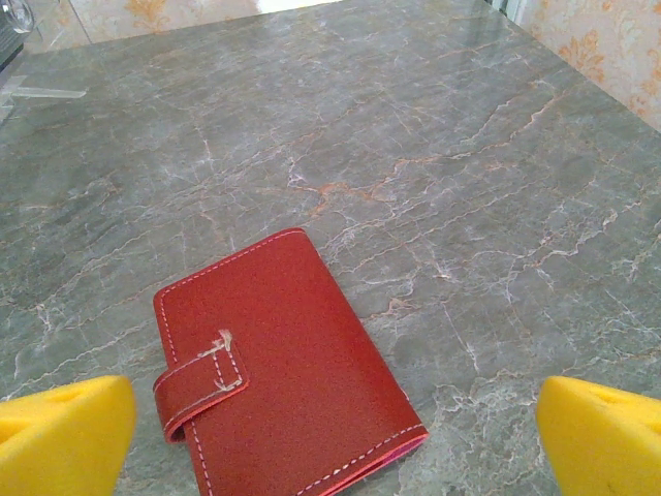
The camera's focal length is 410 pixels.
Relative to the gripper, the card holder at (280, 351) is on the left.
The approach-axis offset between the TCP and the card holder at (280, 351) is 5.0 centimeters.
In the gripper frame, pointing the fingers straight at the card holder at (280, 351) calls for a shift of 2.1 centimeters left and 3.0 centimeters down.
